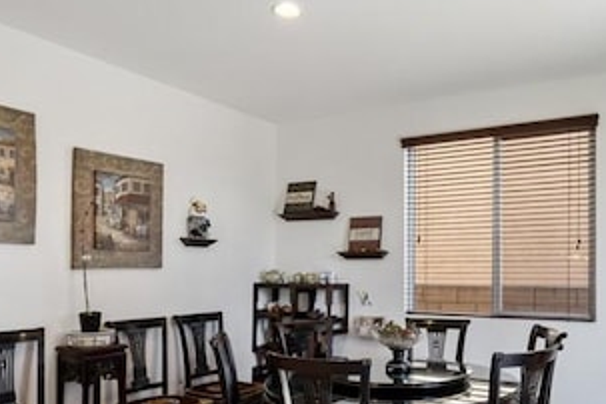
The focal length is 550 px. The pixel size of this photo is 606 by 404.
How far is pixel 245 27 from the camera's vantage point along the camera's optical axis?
3.37m

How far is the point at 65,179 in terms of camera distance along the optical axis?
3785mm

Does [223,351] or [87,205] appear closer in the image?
[223,351]

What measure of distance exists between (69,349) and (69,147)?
129 cm

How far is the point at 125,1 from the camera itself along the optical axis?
3153 millimetres

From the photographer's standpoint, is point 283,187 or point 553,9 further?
point 283,187

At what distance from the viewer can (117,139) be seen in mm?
4114

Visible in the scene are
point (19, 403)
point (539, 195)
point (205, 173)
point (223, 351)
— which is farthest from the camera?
point (205, 173)

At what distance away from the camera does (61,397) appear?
136 inches

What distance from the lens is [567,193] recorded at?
12.5 ft

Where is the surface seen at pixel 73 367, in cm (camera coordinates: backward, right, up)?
(-342, -137, -102)

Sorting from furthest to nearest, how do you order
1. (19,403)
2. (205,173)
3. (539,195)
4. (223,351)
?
(205,173) > (539,195) > (19,403) > (223,351)

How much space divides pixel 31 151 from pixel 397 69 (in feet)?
7.77

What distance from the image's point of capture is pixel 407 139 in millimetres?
4597

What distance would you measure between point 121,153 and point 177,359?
1573 mm

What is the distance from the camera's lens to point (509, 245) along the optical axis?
13.2 ft

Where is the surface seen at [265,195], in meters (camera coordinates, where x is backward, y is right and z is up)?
(-5.29, -0.32, 0.03)

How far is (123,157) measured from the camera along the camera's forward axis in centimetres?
412

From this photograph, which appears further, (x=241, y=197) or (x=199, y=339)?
(x=241, y=197)

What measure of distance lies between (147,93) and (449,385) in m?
3.06

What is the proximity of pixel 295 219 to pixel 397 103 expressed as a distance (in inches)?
55.2

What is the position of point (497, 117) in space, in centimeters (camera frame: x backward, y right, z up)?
(-418, 151, 64)

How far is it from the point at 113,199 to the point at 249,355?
1865mm
